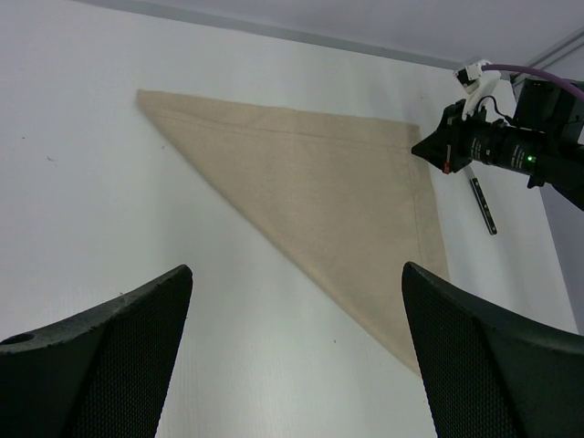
- point (486, 280) depth from viewpoint: 65.7 cm
- measured depth of point (368, 368): 52.1 cm
- distance point (480, 53) to point (486, 280): 48.9 cm
- range to point (363, 221): 57.7 cm
